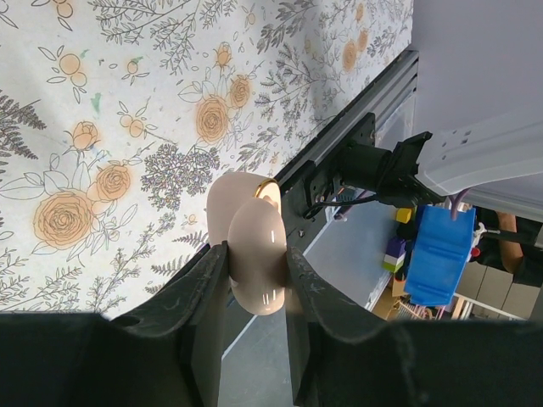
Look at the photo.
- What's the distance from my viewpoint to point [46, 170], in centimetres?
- 22 centimetres
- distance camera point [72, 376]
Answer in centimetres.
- 3 centimetres
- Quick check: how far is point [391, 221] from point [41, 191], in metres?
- 0.77 metres
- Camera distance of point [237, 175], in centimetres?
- 16 centimetres
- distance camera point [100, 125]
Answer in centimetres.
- 24 centimetres
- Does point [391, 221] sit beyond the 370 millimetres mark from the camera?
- yes
